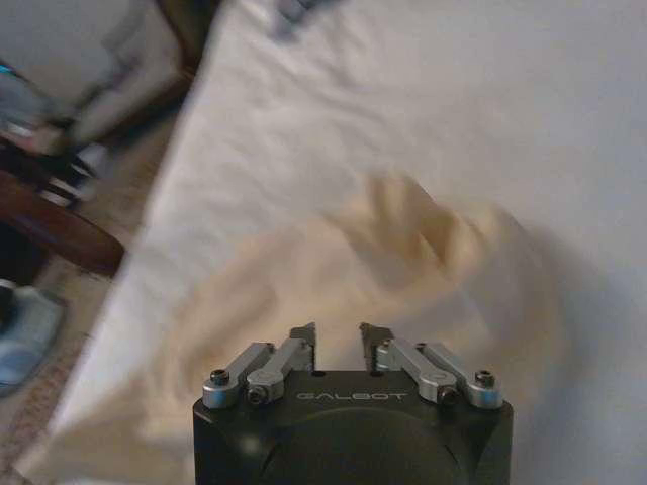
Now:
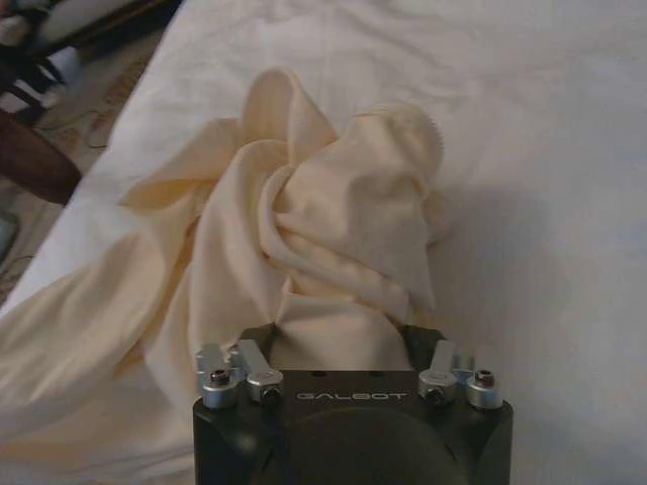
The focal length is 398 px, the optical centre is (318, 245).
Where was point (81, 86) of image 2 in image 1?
[110, 176]
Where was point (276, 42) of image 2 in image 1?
[268, 124]
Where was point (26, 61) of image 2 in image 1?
[61, 162]
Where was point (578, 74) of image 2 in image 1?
[480, 119]
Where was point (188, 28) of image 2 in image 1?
[199, 121]
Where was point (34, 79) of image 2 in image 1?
[67, 175]
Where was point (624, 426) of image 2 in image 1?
[512, 351]
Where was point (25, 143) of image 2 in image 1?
[82, 232]
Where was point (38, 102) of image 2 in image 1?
[72, 195]
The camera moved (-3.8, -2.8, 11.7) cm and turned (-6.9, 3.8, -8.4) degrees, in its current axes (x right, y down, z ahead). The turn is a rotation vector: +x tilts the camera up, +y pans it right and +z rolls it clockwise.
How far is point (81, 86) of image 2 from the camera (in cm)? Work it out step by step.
In image 1: (110, 176)
Lens distortion: small
With the camera's turn undone = (110, 176) rotated by (6.9, -3.8, 8.4) degrees = (84, 87)
Disparity in x = 84 - 81 = 3 px, too small to triangulate
Depth ≈ 289.5 cm
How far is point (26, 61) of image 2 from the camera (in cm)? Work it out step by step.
In image 1: (61, 162)
Lens distortion: small
With the camera's turn undone = (61, 162) rotated by (6.9, -3.8, 8.4) degrees = (31, 63)
Disparity in x = 31 - 26 = 5 px, too small to triangulate
Depth ≈ 268.5 cm
